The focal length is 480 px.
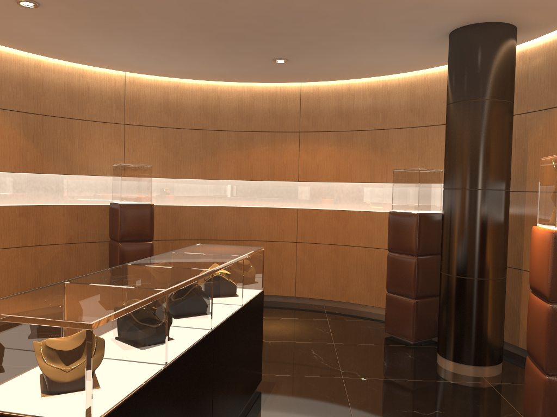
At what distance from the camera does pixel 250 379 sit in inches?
151

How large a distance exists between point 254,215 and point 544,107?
4.11 m

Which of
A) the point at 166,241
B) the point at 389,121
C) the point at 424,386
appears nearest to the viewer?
the point at 424,386

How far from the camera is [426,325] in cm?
552

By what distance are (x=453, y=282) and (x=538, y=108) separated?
2017 mm

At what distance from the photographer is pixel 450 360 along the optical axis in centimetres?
468

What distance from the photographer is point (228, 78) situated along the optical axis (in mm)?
6949

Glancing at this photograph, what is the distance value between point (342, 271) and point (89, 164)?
3.86m

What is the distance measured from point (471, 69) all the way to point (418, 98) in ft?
6.11

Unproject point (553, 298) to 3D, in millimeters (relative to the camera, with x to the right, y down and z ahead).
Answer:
(1819, 599, 3191)

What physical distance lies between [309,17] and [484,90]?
5.75 feet

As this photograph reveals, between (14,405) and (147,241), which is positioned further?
(147,241)

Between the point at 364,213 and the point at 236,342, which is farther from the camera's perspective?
the point at 364,213

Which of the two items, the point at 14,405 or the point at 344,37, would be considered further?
the point at 344,37

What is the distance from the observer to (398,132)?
655 cm

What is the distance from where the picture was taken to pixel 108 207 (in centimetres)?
676

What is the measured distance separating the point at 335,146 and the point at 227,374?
4.48 metres

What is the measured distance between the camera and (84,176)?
654 centimetres

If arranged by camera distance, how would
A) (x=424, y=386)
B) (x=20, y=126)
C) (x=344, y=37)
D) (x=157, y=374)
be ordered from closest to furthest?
(x=157, y=374) → (x=424, y=386) → (x=344, y=37) → (x=20, y=126)

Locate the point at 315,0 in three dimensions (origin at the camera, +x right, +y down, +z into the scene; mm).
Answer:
(307, -1739, 4032)

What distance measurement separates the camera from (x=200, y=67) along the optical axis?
6334mm

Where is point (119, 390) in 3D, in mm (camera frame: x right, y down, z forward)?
(-633, 724, 1920)

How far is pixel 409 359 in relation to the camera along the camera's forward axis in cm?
498
